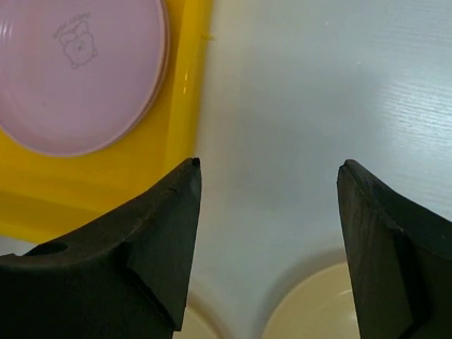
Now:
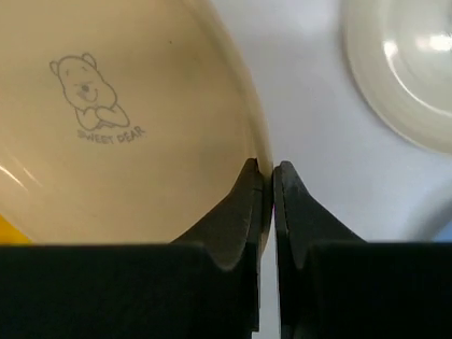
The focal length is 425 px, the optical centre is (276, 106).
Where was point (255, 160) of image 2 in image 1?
on the gripper
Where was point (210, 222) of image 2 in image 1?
on the gripper
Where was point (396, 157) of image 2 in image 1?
out of view
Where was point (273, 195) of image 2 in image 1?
on the gripper
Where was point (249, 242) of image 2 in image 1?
on the gripper
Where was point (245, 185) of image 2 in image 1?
on the gripper
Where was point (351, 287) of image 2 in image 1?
on the gripper
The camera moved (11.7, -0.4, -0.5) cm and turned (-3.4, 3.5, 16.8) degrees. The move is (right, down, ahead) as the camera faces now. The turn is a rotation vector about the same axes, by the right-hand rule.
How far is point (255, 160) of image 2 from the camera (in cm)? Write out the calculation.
Match in image 1: it moves with the camera, so can't triangulate
Depth: about 14.2 cm
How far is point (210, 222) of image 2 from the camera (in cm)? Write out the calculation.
Match in image 1: it moves with the camera, so can't triangulate
Depth: about 9.0 cm
